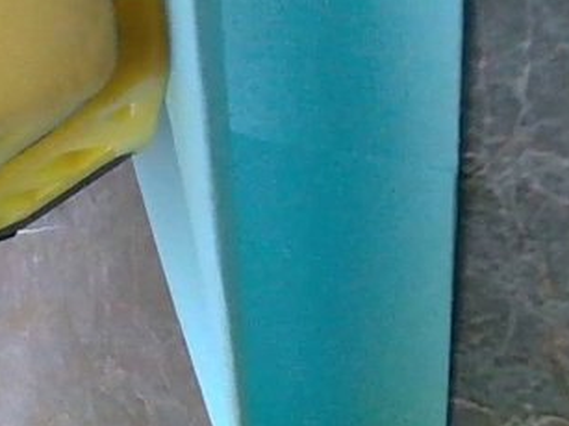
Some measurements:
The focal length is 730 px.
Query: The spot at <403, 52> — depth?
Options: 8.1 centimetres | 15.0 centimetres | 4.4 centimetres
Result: 8.1 centimetres
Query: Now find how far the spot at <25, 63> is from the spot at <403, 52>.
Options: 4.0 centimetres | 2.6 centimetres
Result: 4.0 centimetres
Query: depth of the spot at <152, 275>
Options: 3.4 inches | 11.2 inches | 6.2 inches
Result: 6.2 inches
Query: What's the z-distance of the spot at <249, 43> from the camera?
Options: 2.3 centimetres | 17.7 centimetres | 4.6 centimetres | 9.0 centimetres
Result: 9.0 centimetres
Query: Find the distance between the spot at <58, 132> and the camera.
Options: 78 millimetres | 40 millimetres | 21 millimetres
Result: 78 millimetres
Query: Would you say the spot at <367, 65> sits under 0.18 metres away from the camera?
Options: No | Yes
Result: Yes
